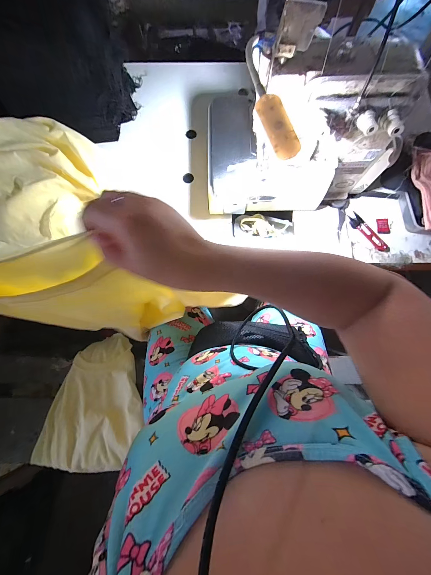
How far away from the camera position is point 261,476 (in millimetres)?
183

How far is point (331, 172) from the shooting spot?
1.346 feet

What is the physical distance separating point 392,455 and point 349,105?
39.5cm

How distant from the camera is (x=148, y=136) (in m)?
0.544

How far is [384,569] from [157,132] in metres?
0.702

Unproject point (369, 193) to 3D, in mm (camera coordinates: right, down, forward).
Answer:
(334, -203, 507)

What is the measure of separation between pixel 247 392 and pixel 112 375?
0.485 metres

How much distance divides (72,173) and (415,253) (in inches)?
27.51

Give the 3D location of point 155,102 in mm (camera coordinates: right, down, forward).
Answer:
(-145, -445, 556)

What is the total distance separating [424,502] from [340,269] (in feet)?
0.600

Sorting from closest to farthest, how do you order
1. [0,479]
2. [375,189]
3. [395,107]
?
[395,107], [375,189], [0,479]

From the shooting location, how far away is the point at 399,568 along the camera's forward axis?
12.3 centimetres

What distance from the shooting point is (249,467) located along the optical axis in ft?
0.632

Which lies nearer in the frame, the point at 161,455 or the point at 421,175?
the point at 161,455

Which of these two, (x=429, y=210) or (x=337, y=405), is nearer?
(x=337, y=405)

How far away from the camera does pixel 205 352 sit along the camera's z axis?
0.423 meters

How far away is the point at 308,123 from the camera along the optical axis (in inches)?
13.20

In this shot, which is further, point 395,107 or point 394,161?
point 394,161

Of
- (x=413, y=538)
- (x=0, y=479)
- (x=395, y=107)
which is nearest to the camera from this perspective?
(x=413, y=538)

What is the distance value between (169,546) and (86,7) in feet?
2.337

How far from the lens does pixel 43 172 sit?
0.468m

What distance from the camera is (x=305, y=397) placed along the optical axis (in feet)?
0.729

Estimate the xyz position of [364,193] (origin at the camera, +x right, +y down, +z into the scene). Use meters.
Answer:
(0.324, -0.204, 0.509)
